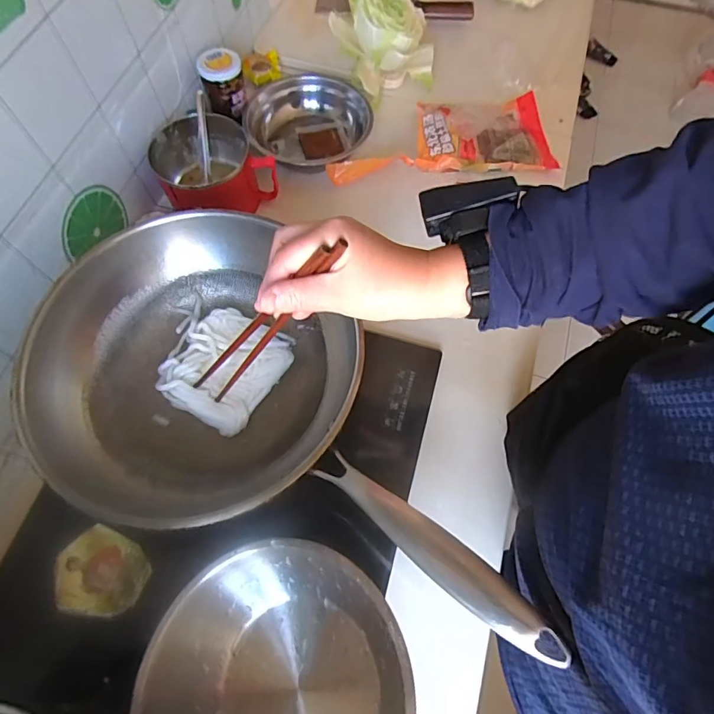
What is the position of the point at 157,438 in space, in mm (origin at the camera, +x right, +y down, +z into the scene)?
(-203, 83, 462)

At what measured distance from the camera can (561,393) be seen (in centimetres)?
44.6

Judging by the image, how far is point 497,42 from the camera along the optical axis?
79.0 centimetres

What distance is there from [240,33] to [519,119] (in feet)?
1.611

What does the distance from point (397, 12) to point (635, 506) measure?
775 mm

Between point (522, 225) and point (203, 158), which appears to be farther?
point (203, 158)

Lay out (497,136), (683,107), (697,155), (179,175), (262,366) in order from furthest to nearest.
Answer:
(683,107)
(497,136)
(179,175)
(262,366)
(697,155)

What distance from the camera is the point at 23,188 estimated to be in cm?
47.3

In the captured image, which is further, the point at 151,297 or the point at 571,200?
the point at 151,297

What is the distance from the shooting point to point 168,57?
24.51 inches

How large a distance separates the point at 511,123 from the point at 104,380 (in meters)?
0.730

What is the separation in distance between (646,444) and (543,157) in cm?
57.1

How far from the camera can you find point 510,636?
0.277 metres

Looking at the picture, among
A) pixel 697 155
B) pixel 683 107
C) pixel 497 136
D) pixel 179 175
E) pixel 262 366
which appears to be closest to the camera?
pixel 697 155

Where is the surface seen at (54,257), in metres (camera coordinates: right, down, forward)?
(-0.356, -0.117, 0.533)

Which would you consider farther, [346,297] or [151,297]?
[151,297]

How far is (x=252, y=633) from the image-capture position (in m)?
0.372

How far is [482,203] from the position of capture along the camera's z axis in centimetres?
32.6

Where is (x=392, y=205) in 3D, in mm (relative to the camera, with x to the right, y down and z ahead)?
(55, -239, 714)

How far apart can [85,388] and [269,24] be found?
0.687 metres

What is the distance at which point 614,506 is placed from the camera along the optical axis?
28.8 centimetres

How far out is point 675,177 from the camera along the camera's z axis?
261 millimetres

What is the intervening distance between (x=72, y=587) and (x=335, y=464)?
1.120ft
